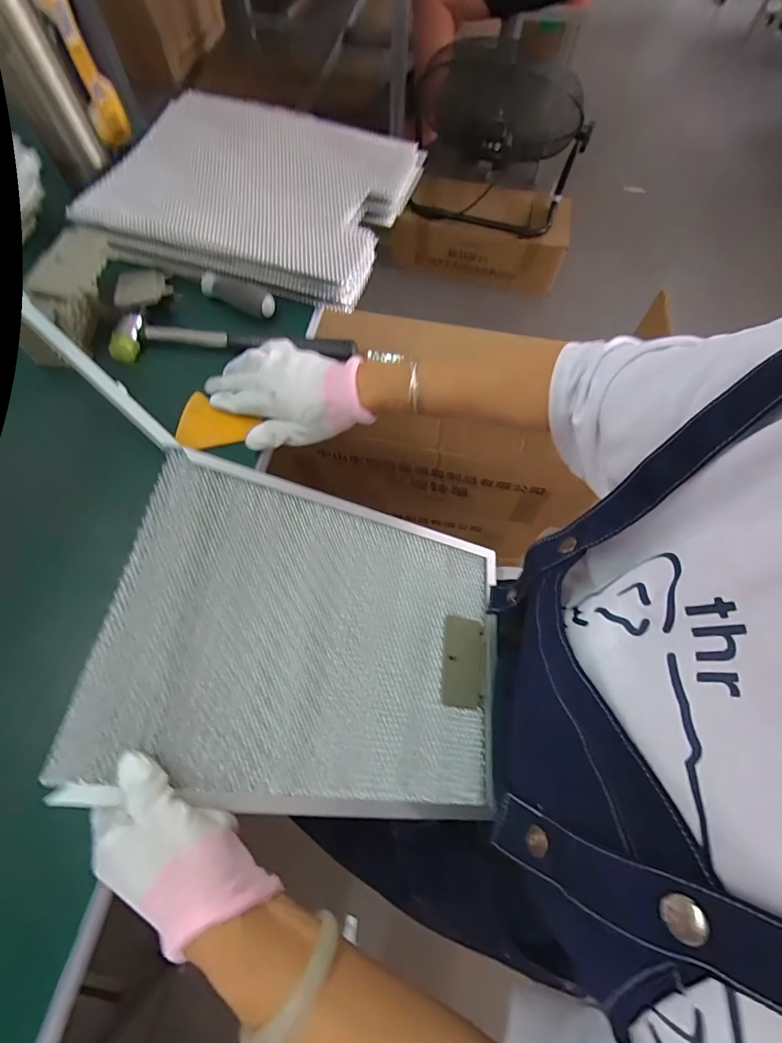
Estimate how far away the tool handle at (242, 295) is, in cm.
48.0
